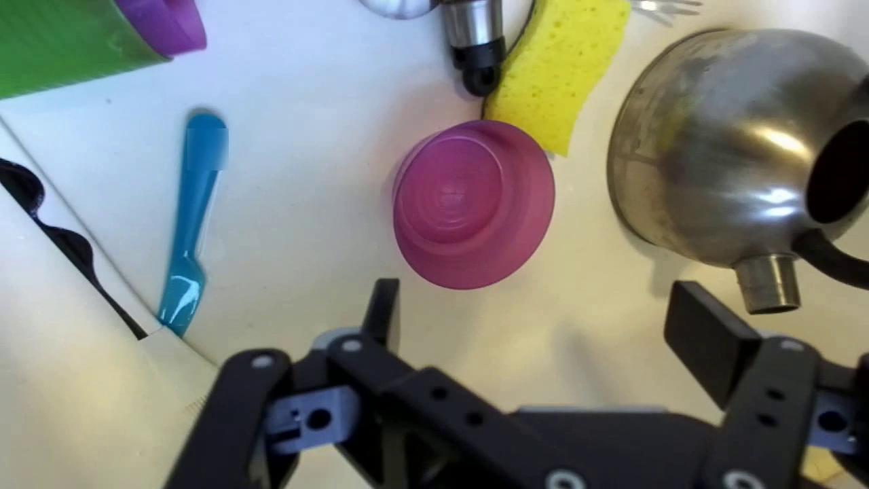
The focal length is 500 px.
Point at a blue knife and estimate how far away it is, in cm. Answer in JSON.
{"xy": [193, 210], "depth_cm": 30.8}
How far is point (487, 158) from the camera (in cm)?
36.4
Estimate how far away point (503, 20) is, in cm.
33.0
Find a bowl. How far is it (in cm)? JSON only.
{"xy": [447, 197], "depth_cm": 36.5}
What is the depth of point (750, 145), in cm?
33.5
